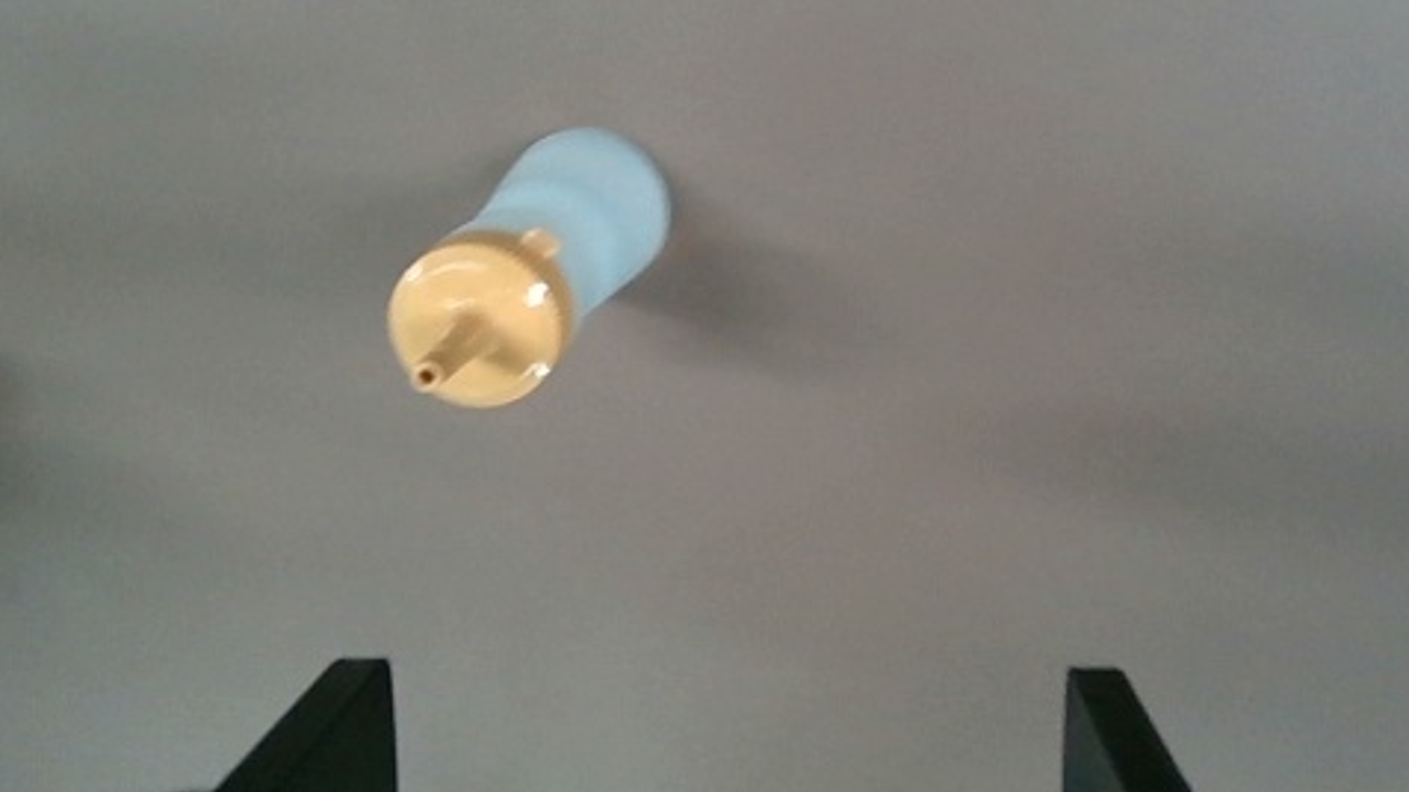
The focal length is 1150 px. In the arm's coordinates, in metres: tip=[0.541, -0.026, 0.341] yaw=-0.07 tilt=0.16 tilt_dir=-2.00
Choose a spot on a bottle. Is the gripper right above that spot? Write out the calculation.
Bottle: pixel (533, 273)
Spot straight below the gripper: (825, 202)
Gap right in the image ~ -0.083 m
Gap up in the image ~ 0.010 m, ignoring height (the point only appears below the landing spot because of the viewpoint)
Image right, in the arm's axes = (cos(yaw), sin(yaw)) = (cos(-0.07), sin(-0.07)) = (0.998, -0.070)
Image up, in the arm's axes = (-sin(yaw), cos(yaw)) = (0.070, 0.998)
Move = gap right * image right + gap up * image up = -0.083 * (0.998, -0.070) + 0.010 * (0.070, 0.998) = (-0.082, 0.016) m
Target = tip + move = (0.541, -0.026) + (-0.082, 0.016) = (0.459, -0.010) m
Distance to move = sqrt((-0.082)**2 + 0.016**2) = 0.084 m
Lined up (within 0.02 m)? 0.084 >= 0.02, so no
